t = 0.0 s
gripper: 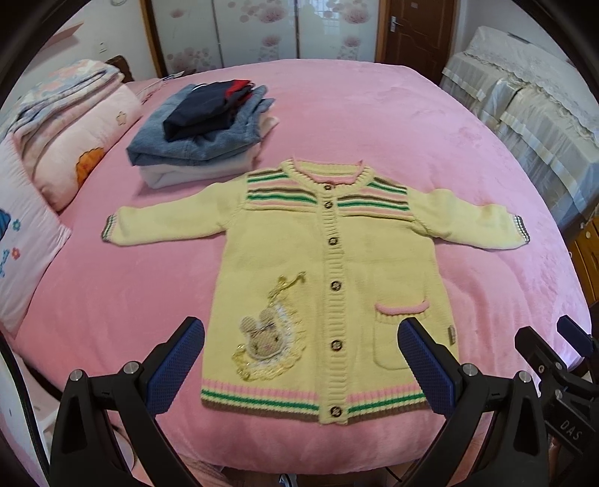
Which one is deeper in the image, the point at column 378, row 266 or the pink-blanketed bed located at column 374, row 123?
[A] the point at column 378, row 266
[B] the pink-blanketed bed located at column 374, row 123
B
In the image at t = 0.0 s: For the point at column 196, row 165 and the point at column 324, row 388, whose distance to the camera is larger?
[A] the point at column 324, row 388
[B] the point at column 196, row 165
B
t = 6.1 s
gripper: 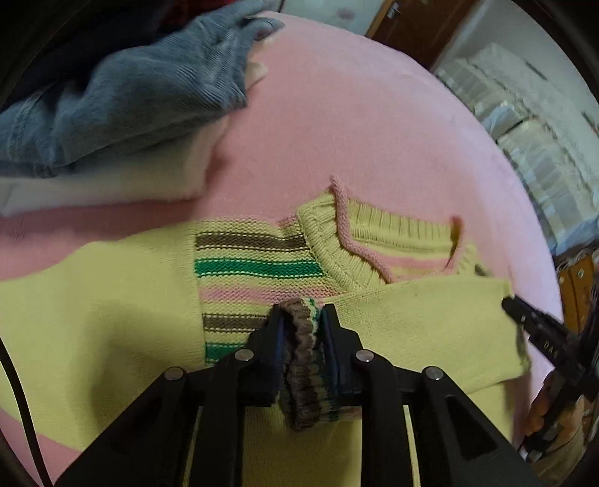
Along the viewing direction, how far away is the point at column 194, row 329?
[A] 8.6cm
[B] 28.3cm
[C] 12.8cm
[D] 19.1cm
A
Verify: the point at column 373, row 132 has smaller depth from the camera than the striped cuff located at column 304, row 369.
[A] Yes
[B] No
B
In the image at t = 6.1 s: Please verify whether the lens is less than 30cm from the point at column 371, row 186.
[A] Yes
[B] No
A
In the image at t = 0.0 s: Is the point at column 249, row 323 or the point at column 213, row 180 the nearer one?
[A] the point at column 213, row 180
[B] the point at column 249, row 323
B
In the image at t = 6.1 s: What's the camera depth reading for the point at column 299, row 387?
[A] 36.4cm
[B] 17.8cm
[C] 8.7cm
C
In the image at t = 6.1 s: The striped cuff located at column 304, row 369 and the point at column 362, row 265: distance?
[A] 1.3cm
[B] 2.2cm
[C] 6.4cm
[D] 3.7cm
C
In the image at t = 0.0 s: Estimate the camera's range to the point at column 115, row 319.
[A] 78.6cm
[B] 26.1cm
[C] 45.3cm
B
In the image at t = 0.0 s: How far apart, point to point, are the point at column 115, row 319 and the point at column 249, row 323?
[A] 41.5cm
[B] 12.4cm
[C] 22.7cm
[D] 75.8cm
C
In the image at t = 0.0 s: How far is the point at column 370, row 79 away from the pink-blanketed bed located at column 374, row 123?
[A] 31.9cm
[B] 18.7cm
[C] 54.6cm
C
